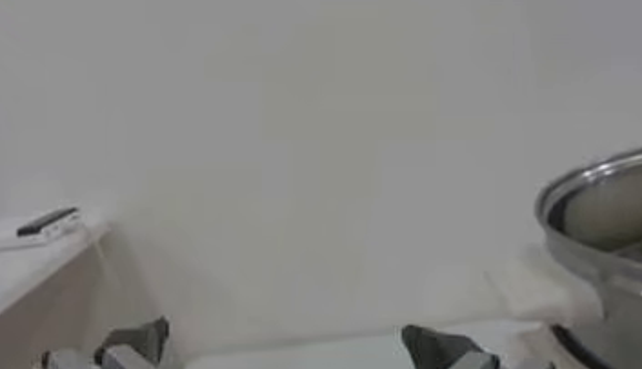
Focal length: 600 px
[request] Please report how much more distance separates the camera from the point at (x=55, y=300) than from the point at (x=544, y=100). I need it in cm.
[reply] 11.3
[request] How much distance lies between the point at (x=331, y=51) and the point at (x=55, y=300), point to point? I need it in cm.
[reply] 50.3
[request] Tell me the distance from the viewpoint to the point at (x=331, y=51). I need it in cm.
[reply] 70.0
[request] Checking: how far is the point at (x=442, y=84) from my camera right now? I need it in cm.
[reply] 69.4
[request] Give me the range from the camera to the point at (x=311, y=168). I need it in cm.
[reply] 72.9
[request] Camera distance of the point at (x=539, y=124)? I need it in cm.
[reply] 69.1
[request] Give the depth of the point at (x=368, y=269) relative to the camera. I need it in cm.
[reply] 74.4
[request] I'm wondering how far the point at (x=544, y=100) is from the point at (x=311, y=168). I need it in cm.
[reply] 26.9
